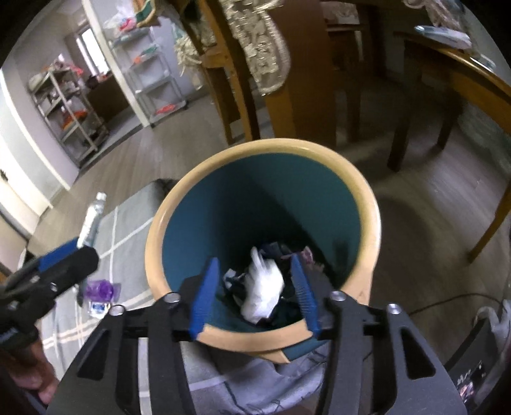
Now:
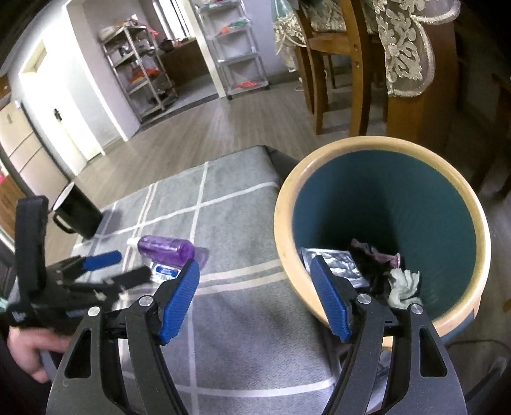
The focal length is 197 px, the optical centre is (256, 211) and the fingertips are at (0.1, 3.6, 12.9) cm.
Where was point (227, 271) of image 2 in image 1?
[132, 298]
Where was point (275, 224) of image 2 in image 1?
[146, 261]
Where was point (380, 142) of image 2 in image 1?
[246, 149]
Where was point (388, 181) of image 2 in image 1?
[269, 181]
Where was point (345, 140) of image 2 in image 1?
[213, 157]
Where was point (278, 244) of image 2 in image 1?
[148, 278]
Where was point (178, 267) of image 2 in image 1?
[103, 302]
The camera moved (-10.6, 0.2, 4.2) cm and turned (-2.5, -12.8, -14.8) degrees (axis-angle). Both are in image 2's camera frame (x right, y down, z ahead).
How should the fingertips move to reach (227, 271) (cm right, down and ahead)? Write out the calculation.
Match in image 1: (132, 298)
Lens distortion: too large to triangulate
Depth by eye ≈ 20.3 cm
Right of the camera ≈ -3.1 cm
Down from the camera ≈ 6.5 cm
From the fingertips = (right, down, depth) - fingertips = (-3.1, 6.5, 20.3) - (0.1, 3.6, 12.9) = (-3.2, 2.9, 7.4) cm
If I closed now, would that point be between the fingertips? no
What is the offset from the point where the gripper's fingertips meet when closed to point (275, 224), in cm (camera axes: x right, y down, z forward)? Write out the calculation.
Match in image 1: (146, 261)
Lens distortion: too large to triangulate
Depth by eye ≈ 18.3 cm
Right of the camera = (x - centre x) × depth / focal length = (275 - 256) × 18.3 / 197 = 1.8 cm
Down from the camera = (y - centre y) × depth / focal length = (224 - 211) × 18.3 / 197 = 1.2 cm
From the fingertips = (right, down, depth) - fingertips = (1.8, 1.2, 18.3) - (0.1, 3.6, 12.9) = (1.7, -2.4, 5.4) cm
If I closed now, would that point be between the fingertips? no
